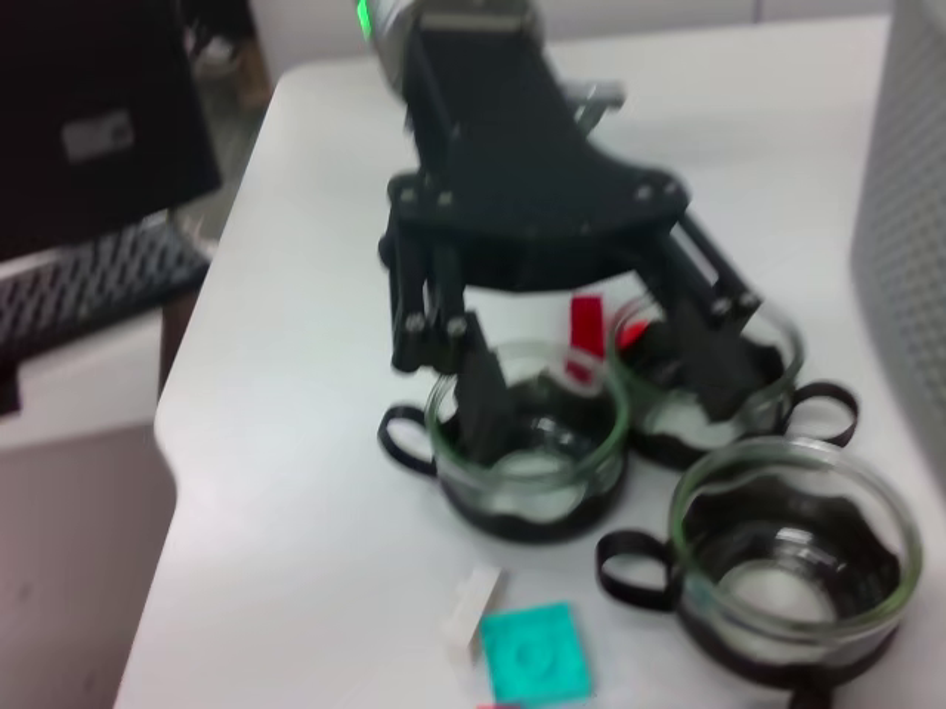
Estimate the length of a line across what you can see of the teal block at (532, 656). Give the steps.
Real size ≈ 3.1 cm
Opposite edges: (488, 664), (581, 649)
Size in the image = √((581 − 488)² + (664 − 649)²) = 94 px
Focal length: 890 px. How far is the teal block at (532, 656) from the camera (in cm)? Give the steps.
Distance from the camera = focal length × real size ÷ size in the image = 890 × 3.1 ÷ 94 = 29.4 cm
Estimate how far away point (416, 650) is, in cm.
30.7
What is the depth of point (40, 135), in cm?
66.0
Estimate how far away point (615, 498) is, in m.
0.337
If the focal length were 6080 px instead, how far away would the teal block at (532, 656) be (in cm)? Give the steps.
Distance from the camera = focal length × real size ÷ size in the image = 6080 × 3.1 ÷ 94 = 200.5 cm
